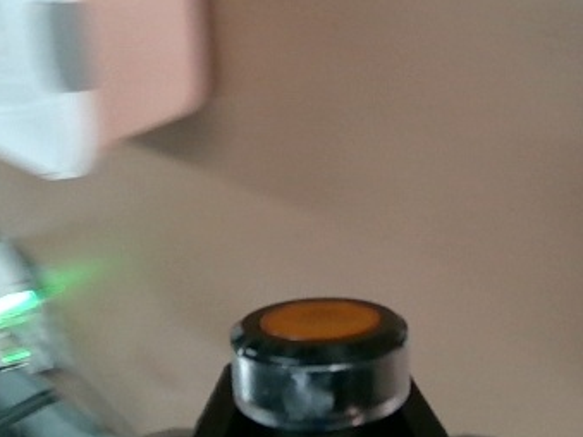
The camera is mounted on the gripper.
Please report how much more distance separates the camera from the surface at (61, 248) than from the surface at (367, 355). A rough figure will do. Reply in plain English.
I'd say 881 millimeters.
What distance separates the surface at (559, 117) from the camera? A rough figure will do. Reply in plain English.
It's 405 millimeters away.
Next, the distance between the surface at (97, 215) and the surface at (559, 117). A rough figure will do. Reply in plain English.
Roughly 646 millimeters in a straight line.
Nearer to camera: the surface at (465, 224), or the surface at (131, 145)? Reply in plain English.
Should be the surface at (465, 224).
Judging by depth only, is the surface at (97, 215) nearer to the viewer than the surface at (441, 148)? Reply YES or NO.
NO
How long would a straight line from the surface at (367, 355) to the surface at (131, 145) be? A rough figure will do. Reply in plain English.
That's roughly 684 millimeters.
